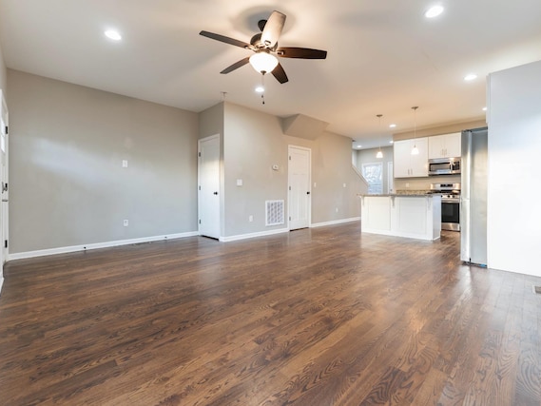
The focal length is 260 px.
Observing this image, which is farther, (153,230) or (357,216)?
(357,216)

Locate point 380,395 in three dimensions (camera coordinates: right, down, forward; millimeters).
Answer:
(543, 943, 1266)

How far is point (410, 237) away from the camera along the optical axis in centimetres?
529

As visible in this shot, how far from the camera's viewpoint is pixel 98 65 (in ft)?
12.4

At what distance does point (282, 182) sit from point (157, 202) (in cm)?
280

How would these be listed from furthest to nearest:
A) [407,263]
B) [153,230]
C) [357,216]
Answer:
[357,216]
[153,230]
[407,263]

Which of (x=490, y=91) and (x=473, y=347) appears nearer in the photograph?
(x=473, y=347)

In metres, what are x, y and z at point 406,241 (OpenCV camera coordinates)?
(2.65, 0.74, 4.99)

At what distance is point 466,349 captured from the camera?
1602 millimetres

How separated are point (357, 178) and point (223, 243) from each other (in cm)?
554

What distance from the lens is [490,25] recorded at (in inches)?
108

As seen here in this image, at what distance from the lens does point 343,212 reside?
817 cm

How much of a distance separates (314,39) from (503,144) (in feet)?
8.38

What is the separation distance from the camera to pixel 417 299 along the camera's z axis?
7.76 feet

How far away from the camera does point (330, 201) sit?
769cm

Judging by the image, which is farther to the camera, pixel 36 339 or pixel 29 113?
pixel 29 113

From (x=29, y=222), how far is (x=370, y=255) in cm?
521

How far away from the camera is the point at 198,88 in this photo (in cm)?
458

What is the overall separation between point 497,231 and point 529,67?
6.23 ft

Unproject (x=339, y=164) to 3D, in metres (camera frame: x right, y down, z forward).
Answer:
(2.16, -1.18, 8.04)

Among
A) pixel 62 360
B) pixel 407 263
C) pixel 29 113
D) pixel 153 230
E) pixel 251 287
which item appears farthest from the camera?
pixel 153 230

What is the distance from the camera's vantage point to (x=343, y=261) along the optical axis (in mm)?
3694

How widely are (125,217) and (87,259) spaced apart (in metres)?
1.16
